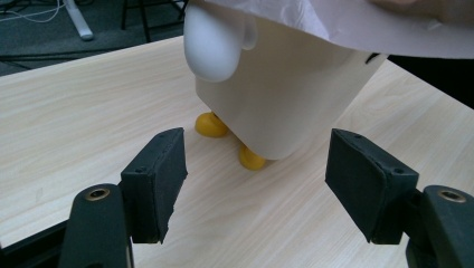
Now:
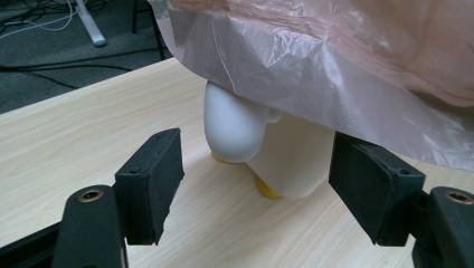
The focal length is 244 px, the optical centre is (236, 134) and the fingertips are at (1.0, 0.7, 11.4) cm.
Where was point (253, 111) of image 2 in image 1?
[226, 24]
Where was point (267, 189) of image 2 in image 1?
[248, 160]
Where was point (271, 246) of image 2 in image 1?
[250, 212]
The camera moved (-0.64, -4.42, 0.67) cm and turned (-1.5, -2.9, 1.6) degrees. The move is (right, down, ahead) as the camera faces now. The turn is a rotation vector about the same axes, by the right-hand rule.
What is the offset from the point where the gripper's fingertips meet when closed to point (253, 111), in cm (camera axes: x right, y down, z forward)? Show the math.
Same point in image 1: (226, 24)
Lens distortion: small
With the camera's turn undone = (226, 24) rotated by (1.5, 2.9, -1.6) degrees = (235, 17)
Shift in y = 17 - 111 = -94 px
Pixels from centre = 17 - 134 = -117 px
Depth = (focal length · move down - pixels from centre · move ahead) / shift = (244 · (-4.42) - (-117) · 0.67) / (-94) = (-1078.48 - (-78.39)) / (-94) = -1000.09 / (-94) = 10.6 cm
Right of the camera = (x - centre x) · depth / focal length = (253 - 236) · 10.6 / 244 = 0.7 cm
Down from the camera = (y - centre y) · depth / focal length = (111 - 134) · 10.6 / 244 = -1.0 cm
From the fingertips = (right, down, depth) - fingertips = (0.7, -1.0, 10.6) - (1.0, 0.7, 11.4) = (-0.3, -1.7, -0.8) cm
Between the fingers? no
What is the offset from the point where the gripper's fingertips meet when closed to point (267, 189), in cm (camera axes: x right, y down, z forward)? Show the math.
Same point in image 1: (248, 160)
Lens distortion: small
With the camera's turn undone = (248, 160) rotated by (1.5, 2.9, -1.6) degrees = (261, 153)
Shift in y = 153 - 189 = -36 px
Pixels from centre = 153 - 134 = 19 px
Depth = (focal length · move down - pixels from centre · move ahead) / shift = (244 · (-4.42) - 19 · 0.67) / (-36) = (-1078.48 - 12.73) / (-36) = -1091.21 / (-36) = 30.3 cm
Right of the camera = (x - centre x) · depth / focal length = (267 - 236) · 30.3 / 244 = 3.8 cm
Down from the camera = (y - centre y) · depth / focal length = (189 - 134) · 30.3 / 244 = 6.8 cm
From the fingertips = (right, down, depth) - fingertips = (3.8, 6.8, 30.3) - (1.0, 0.7, 11.4) = (2.8, 6.1, 18.9) cm
Between the fingers? no
